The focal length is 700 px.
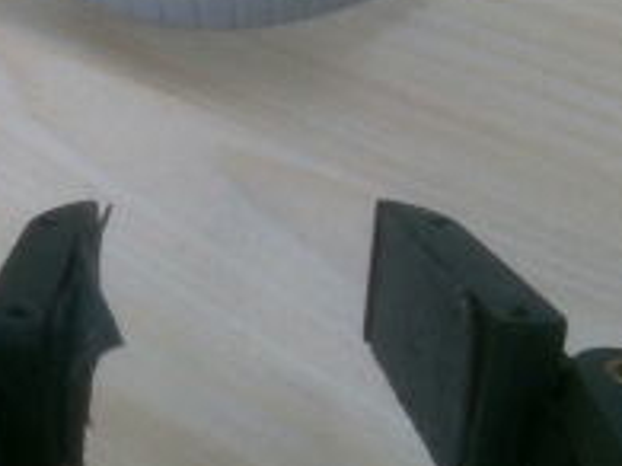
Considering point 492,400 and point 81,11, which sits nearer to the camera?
point 492,400

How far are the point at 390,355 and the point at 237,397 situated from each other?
66mm

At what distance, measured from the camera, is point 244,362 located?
0.531 feet

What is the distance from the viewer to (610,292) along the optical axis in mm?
174

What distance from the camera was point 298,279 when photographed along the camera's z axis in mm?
169

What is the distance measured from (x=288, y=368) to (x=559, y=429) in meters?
0.090

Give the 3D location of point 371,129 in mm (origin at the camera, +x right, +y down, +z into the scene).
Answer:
(15, -27, 184)

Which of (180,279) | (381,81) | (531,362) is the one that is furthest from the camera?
(381,81)

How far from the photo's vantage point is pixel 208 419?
6.19 inches

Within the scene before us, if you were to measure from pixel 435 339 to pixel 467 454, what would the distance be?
0.044 ft

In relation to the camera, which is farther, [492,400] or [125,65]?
[125,65]

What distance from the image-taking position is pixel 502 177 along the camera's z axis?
182mm

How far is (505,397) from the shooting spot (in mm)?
79

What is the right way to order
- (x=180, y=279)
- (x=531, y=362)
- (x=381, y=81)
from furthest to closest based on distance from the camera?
(x=381, y=81) > (x=180, y=279) > (x=531, y=362)

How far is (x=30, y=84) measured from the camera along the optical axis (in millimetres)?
182

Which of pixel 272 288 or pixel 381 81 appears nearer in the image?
pixel 272 288

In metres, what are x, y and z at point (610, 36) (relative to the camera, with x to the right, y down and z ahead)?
(0.076, -0.051, 0.197)

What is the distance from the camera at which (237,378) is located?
0.527ft

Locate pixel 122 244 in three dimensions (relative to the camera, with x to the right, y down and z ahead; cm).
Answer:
(-4.7, 0.3, 16.9)

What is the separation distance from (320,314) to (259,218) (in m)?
0.028

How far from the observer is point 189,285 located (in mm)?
167

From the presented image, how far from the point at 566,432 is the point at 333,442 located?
87 mm

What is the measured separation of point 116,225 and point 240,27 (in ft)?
0.215
